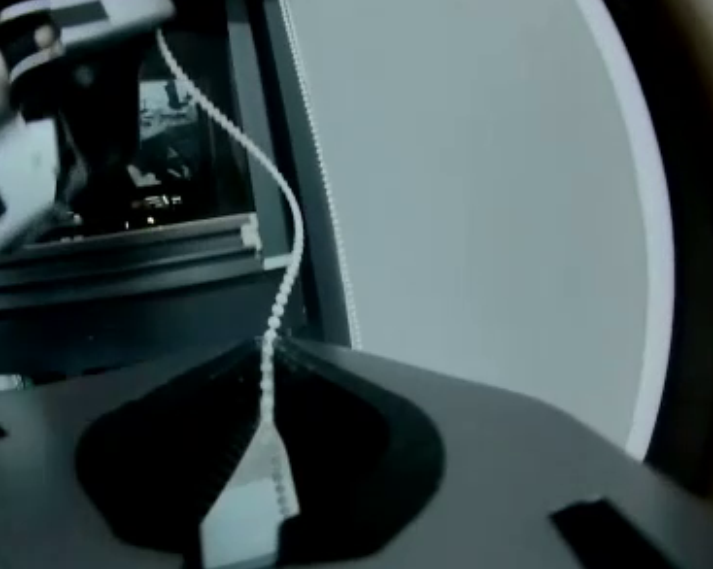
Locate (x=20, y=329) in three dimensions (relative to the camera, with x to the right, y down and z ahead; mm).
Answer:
(-315, 74, 177)

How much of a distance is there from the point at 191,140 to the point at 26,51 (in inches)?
7.73

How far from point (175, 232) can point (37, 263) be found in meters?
0.147

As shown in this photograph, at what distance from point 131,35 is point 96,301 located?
0.243 meters

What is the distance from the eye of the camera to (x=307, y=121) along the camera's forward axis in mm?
266

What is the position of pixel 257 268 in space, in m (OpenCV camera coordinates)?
(-0.099, -0.013, 0.288)

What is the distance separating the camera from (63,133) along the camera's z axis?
10.7cm

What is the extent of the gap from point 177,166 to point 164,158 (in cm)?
1.8

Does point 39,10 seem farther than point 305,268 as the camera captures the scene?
No

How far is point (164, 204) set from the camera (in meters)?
0.244

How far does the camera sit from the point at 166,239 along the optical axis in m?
0.241

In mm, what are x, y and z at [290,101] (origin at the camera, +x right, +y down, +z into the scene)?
(-59, -184, 255)

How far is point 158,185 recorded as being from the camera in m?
0.239

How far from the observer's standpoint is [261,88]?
0.260 meters

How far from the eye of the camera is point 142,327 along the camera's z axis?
245 mm

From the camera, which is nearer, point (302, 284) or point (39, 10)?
point (39, 10)

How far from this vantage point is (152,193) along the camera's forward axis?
0.776 ft

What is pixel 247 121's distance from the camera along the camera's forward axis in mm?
258

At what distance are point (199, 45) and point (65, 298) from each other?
1.059ft

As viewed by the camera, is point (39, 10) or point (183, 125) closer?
point (39, 10)

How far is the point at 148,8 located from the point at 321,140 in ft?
0.664
